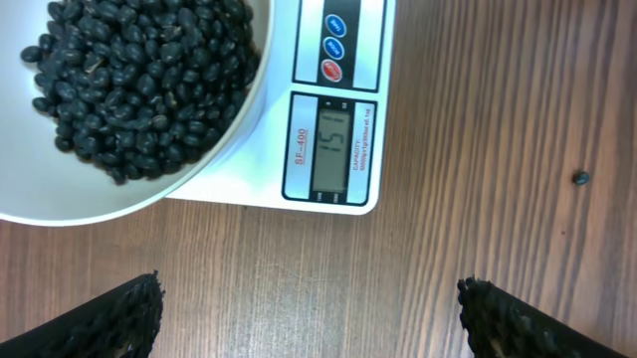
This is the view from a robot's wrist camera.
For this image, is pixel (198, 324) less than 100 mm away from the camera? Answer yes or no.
no
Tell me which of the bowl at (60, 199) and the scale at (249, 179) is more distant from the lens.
scale
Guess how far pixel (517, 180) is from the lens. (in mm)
218
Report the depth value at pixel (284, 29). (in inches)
7.8
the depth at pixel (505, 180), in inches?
8.6
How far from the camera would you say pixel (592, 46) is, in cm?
21.6
